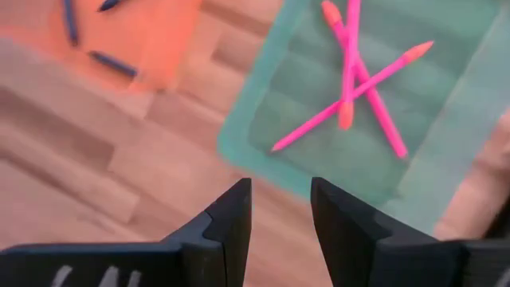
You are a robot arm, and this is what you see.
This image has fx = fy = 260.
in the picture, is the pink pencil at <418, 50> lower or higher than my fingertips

higher

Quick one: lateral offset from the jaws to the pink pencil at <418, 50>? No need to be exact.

right 14cm

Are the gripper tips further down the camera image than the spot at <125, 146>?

yes

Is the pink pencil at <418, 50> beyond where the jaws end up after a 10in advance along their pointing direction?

no

